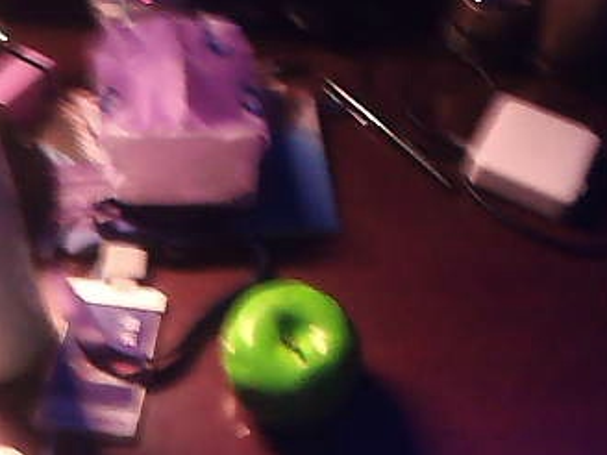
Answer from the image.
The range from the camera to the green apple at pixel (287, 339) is 47 centimetres.
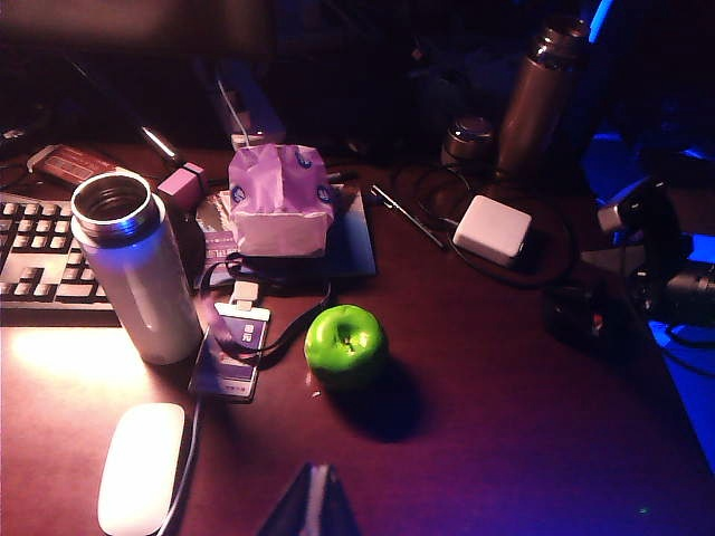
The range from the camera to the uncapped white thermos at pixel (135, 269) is 40 centimetres.
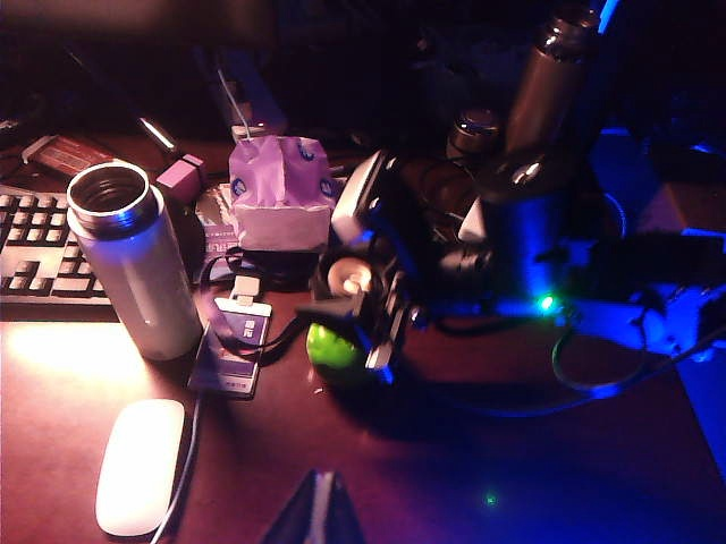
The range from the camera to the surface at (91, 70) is 70 centimetres.
